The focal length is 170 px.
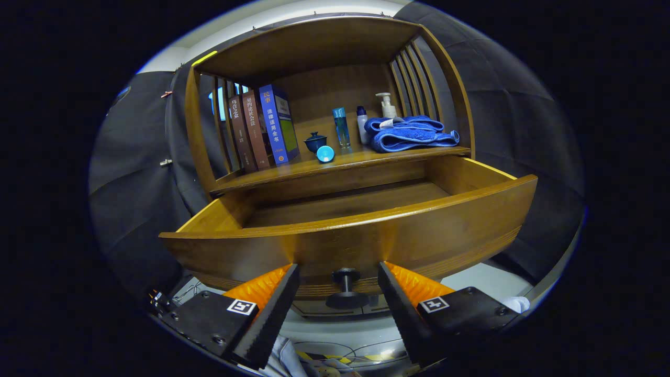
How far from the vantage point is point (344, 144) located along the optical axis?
19.35 inches

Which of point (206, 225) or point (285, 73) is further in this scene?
point (285, 73)

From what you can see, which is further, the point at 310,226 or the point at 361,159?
the point at 361,159

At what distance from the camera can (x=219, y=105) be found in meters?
0.30

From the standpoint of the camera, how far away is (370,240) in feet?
0.41

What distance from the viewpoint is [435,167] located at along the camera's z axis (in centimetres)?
36.6

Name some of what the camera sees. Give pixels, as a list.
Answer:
- drawer knob (345, 294)

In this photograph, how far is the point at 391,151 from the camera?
29.4 centimetres

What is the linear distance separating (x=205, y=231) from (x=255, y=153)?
0.941ft

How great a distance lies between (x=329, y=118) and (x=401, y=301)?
23.57 inches

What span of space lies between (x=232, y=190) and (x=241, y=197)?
98mm

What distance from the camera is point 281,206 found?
1.400ft

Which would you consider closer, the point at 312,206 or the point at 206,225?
the point at 206,225

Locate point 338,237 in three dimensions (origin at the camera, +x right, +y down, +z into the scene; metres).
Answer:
(-0.001, 0.036, 0.124)

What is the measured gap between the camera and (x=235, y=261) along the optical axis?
137 mm

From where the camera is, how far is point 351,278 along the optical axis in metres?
0.14

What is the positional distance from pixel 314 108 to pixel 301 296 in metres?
0.60

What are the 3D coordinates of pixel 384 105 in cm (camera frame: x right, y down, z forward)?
(13.6, -31.3, 44.2)
